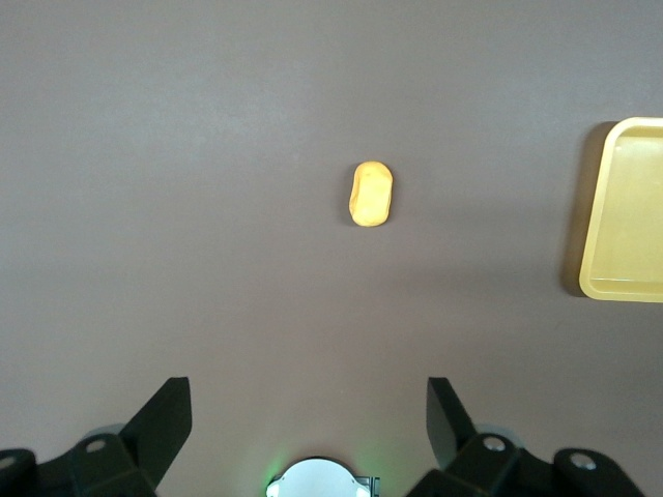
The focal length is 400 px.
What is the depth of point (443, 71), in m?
0.557
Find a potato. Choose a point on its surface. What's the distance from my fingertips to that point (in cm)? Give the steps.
Where the fingertips would meet: pixel (309, 404), depth ≈ 16.4 cm
Potato: pixel (371, 195), depth ≈ 55.8 cm
Ahead = object depth - fingertip depth = 55.8 - 16.4 = 39.4 cm
Right of the fingertips ≈ 6.1 cm
Down from the fingertips ≈ -14.2 cm
Distance = √(ahead² + right² + down²) = √(39.4² + 6.1² + (-14.2)²) = 42.3 cm
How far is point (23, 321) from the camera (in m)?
0.677
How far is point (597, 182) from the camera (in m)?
0.566
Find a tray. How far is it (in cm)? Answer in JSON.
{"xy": [626, 213], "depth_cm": 59.4}
